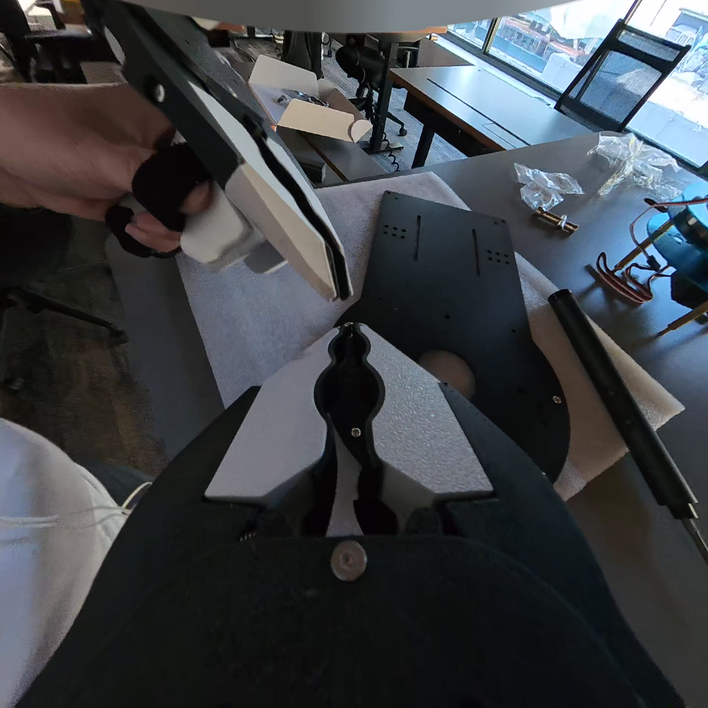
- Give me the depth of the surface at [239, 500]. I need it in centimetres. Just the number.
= 6.4
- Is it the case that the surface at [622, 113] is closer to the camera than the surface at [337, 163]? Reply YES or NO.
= NO
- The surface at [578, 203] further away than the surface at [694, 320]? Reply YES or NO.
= YES
